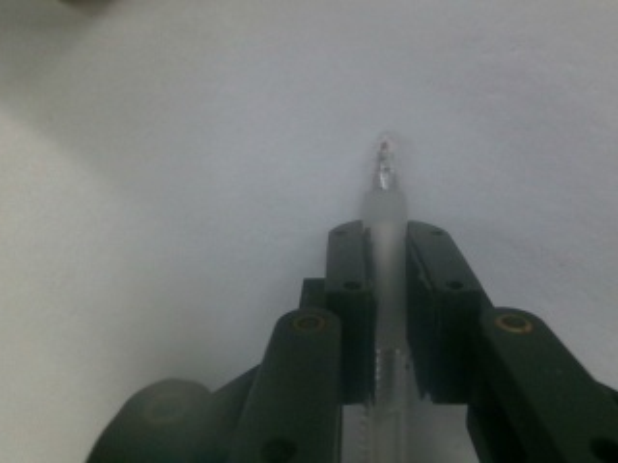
### Which of these is closer to the viewer: point (x=240, y=31) or the translucent pen near (x=387, y=205)?
The translucent pen near (x=387, y=205)

### Give the depth of point (x=373, y=107) relative to the camera. I need it in cm. Roughly is fine.
11 cm

### Say which is more distant from the camera: point (x=45, y=103) or point (x=416, y=344).
Point (x=45, y=103)

